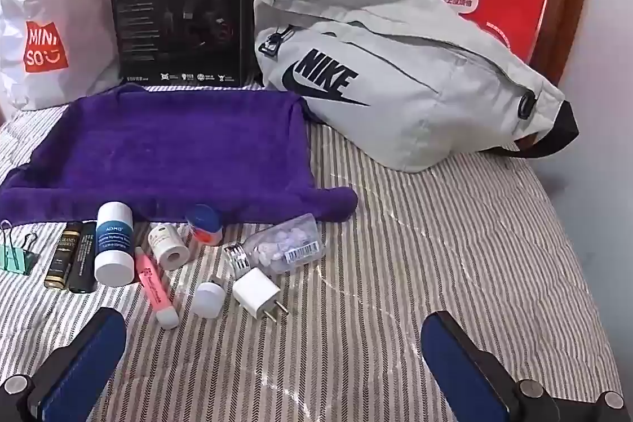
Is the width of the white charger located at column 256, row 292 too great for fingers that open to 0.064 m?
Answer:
no
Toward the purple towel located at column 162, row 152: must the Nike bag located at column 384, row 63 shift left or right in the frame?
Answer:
left
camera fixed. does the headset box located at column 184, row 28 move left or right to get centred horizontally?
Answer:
right
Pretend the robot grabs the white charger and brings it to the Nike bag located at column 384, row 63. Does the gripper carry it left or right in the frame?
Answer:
right
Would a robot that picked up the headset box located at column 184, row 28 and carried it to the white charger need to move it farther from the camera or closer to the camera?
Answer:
closer
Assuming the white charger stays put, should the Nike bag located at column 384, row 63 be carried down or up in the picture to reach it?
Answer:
down
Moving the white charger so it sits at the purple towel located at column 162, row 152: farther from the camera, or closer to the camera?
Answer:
farther
